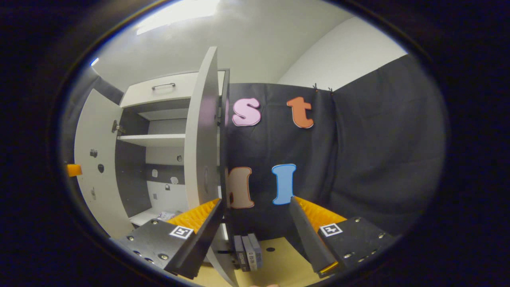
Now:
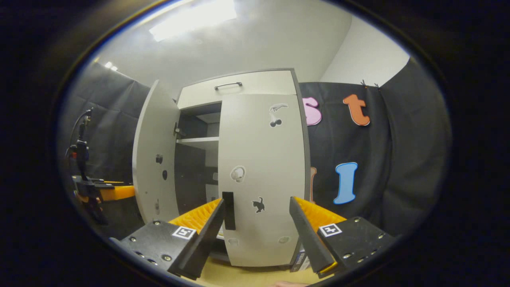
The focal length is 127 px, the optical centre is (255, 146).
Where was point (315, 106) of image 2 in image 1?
[256, 107]
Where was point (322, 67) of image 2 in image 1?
[280, 72]
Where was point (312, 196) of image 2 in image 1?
[249, 197]
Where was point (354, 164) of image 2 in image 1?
[293, 166]
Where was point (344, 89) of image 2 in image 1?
[291, 92]
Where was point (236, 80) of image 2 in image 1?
[172, 81]
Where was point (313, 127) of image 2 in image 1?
[250, 128]
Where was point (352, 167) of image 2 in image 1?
[290, 169]
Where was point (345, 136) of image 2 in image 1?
[284, 138]
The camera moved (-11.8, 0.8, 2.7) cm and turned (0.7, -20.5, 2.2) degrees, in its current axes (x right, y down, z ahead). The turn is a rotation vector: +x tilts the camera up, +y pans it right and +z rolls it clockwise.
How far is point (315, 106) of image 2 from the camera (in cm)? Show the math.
Same point in image 1: (256, 107)
Lens distortion: too large to triangulate
Depth ≈ 76.0 cm
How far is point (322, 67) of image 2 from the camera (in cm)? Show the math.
Same point in image 1: (280, 72)
Lens distortion: too large to triangulate
Depth ≈ 170.1 cm
